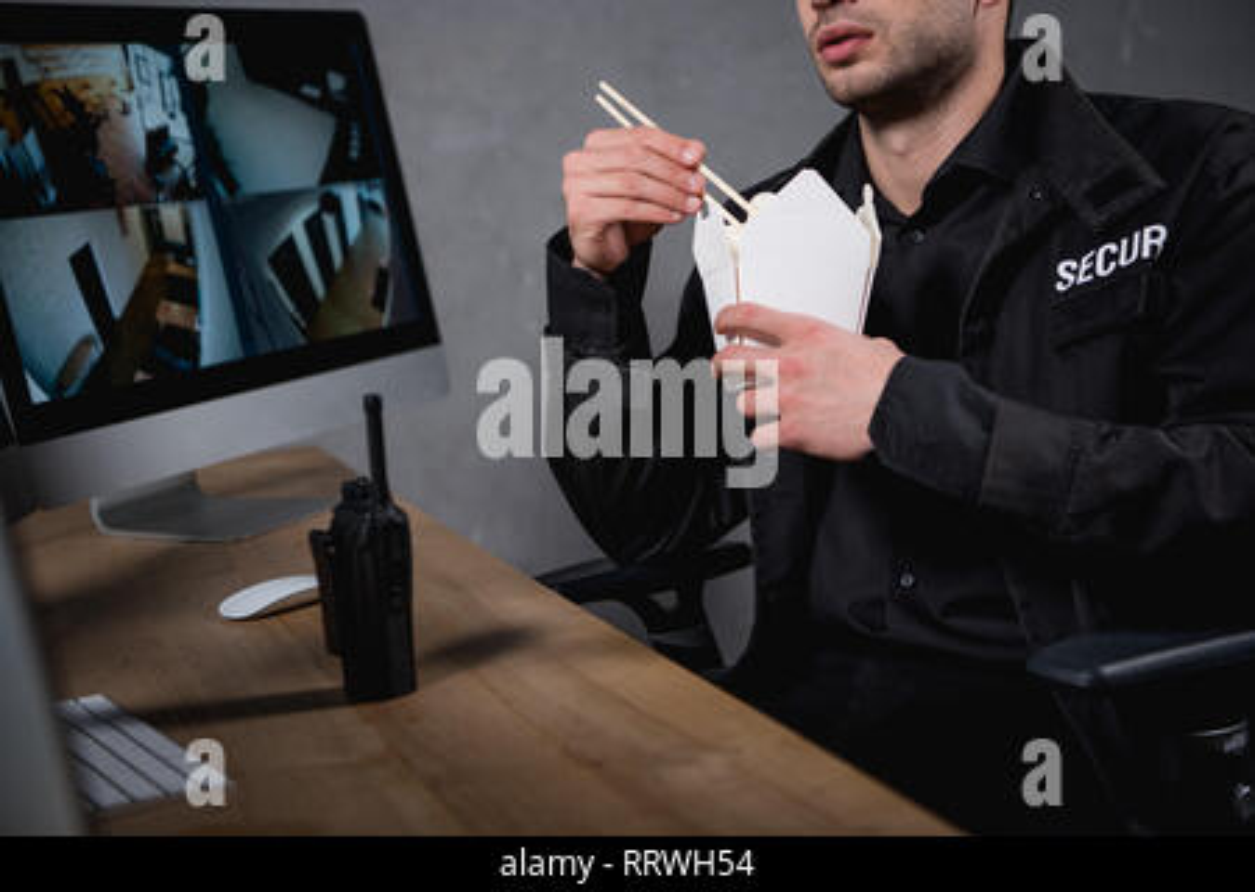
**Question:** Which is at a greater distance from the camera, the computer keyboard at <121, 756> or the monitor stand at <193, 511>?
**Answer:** The monitor stand.

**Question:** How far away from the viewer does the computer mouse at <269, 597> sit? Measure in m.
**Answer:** 1.146 metres.

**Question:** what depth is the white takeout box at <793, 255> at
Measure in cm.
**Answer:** 109.3 centimetres.

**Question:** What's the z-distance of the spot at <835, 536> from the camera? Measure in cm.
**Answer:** 137.4 centimetres.

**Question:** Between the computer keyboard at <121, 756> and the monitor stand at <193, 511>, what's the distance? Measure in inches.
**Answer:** 17.9 inches.

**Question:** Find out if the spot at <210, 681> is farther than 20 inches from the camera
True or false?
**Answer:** True.

